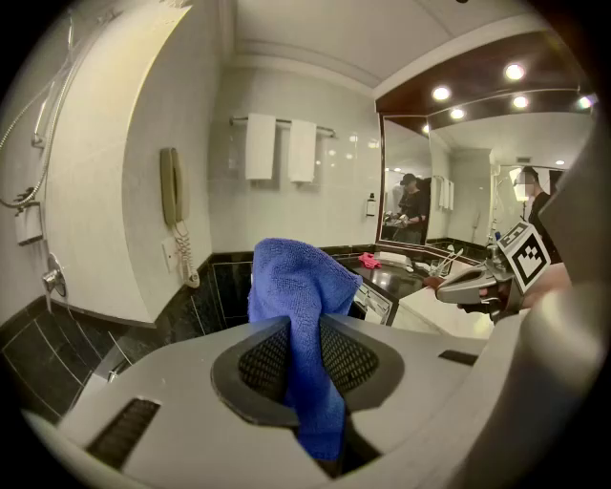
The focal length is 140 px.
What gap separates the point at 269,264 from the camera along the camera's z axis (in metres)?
0.111

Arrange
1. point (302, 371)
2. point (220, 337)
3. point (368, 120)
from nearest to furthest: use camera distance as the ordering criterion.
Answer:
point (220, 337)
point (302, 371)
point (368, 120)

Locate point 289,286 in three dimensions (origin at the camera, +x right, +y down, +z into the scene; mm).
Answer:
(-9, 31, 103)

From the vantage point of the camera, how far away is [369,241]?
1082 mm

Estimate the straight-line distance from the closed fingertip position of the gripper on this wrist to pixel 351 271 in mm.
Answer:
816

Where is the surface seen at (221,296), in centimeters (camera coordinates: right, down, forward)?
(-53.1, 34.4, 84.2)

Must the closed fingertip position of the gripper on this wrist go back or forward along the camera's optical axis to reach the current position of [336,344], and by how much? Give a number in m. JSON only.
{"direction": "back", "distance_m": 0.028}

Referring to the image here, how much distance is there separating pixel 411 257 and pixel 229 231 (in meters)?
1.288

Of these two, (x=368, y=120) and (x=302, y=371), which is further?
(x=368, y=120)

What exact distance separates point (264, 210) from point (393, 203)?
951 millimetres

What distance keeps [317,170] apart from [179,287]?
899 millimetres

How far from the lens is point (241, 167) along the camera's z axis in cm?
70.5

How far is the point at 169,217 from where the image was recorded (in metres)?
0.324

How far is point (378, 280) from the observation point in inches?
28.24

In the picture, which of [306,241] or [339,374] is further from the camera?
[306,241]

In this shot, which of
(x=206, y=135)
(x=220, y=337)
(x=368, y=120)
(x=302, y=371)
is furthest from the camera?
(x=368, y=120)

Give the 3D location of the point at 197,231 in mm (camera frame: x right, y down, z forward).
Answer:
(-475, -56, 568)

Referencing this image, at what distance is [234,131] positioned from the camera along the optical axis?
2.096 ft

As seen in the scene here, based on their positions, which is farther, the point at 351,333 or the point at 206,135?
the point at 206,135

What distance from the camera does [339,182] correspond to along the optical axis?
895 mm

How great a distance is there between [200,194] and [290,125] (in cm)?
64.3

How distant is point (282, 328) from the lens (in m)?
0.087

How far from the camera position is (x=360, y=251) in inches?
42.35

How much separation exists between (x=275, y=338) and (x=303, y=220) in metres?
0.830

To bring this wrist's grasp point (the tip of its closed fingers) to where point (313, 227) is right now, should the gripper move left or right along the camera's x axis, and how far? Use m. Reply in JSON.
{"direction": "right", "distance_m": 0.063}

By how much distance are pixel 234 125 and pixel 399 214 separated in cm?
126.1

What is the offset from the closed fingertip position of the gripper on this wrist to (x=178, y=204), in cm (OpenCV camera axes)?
(-36.1, -16.5, 21.9)
